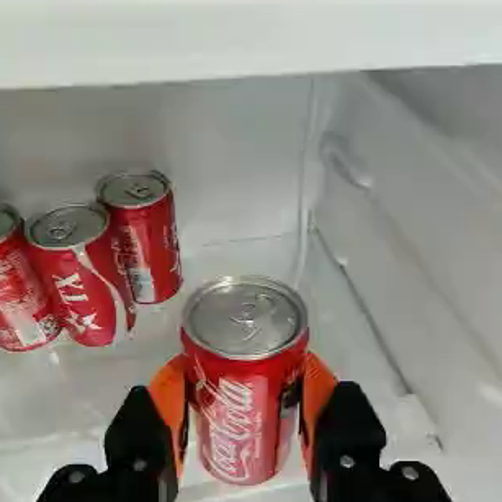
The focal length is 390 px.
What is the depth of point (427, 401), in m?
0.278
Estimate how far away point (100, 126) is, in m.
0.320
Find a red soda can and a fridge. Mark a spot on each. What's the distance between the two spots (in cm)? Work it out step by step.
Red soda can: at (136, 197), depth: about 28.6 cm
Fridge: at (460, 115), depth: about 20.9 cm
Offset across the image: about 19.7 cm
Depth offset = 28.6 - 20.9 = 7.7 cm
Straight-line distance = sqrt(offset across the image^2 + depth offset^2) = sqrt(19.7^2 + 7.7^2) = 21.2 cm
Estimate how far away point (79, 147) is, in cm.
32.8
